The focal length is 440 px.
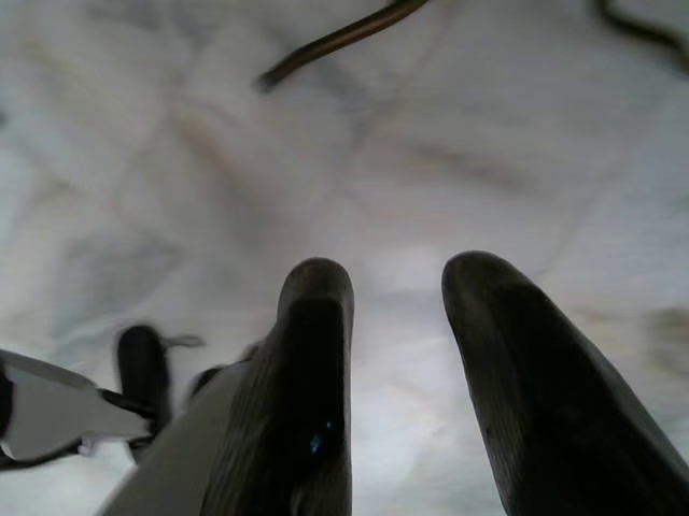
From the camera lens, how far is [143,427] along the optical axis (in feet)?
1.735

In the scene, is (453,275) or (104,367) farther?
(104,367)

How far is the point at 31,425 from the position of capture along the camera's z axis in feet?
1.197

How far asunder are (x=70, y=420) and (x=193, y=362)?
0.235 m

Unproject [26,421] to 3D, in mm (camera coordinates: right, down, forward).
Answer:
(-263, 141, 362)

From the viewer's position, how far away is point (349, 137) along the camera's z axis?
63.6cm

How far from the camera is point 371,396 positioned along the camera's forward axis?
0.626 metres

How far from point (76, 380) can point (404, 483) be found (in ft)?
1.478

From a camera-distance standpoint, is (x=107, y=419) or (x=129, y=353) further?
(x=129, y=353)

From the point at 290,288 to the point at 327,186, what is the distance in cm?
56.0

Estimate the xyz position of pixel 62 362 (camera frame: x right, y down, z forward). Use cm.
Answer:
(-41.6, 16.3, 64.4)

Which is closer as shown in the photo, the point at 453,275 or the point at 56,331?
the point at 453,275

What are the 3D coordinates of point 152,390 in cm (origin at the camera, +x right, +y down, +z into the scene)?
(-25.9, 18.8, 59.1)

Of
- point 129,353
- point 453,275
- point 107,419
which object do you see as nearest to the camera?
point 453,275

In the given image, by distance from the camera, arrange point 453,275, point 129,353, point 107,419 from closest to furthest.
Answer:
point 453,275
point 107,419
point 129,353

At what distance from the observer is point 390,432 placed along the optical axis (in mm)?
623

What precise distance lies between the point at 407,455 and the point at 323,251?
31.9 cm

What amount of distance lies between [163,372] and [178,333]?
0.189 ft

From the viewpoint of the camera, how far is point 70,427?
1.318ft

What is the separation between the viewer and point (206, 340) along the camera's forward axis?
637 mm

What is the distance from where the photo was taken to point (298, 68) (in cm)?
62.4

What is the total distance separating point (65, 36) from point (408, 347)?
821 mm

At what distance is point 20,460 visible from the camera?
0.356 meters
